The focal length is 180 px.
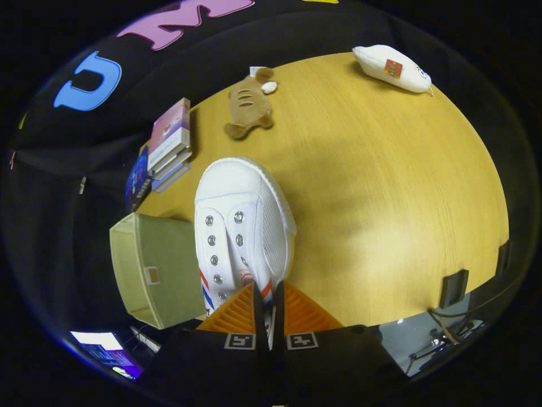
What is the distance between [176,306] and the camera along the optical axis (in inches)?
11.52

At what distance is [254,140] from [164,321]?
49.7cm

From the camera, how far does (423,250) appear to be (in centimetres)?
22.0

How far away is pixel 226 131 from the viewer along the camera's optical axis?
40.7 centimetres

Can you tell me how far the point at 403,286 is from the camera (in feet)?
0.728

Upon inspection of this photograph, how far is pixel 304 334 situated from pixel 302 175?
313 millimetres

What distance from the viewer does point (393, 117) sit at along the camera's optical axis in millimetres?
277

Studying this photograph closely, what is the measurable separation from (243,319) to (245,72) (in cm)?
74.1

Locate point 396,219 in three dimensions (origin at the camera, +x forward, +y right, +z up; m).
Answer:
(0.253, 0.206, -0.028)

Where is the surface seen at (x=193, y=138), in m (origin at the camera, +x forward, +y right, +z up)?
(0.541, -0.253, 0.249)

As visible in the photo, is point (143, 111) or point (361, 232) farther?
point (143, 111)

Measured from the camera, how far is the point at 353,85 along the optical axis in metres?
0.327

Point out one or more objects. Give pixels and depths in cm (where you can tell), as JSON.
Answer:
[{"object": "white canvas shoe", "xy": [244, 226], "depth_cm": 12.8}, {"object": "white plush toy", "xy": [393, 69]}, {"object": "wooden table", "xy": [385, 186], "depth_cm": 27.1}, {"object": "pale green fabric storage box", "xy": [153, 268], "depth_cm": 28.8}, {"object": "brown plush toy", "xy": [248, 104], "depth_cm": 37.2}]

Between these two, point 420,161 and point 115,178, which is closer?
point 420,161

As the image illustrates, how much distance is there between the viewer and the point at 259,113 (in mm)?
370

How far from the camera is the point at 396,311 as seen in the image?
0.701ft

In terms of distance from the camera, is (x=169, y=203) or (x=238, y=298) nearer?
(x=238, y=298)

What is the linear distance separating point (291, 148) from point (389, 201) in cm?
22.2
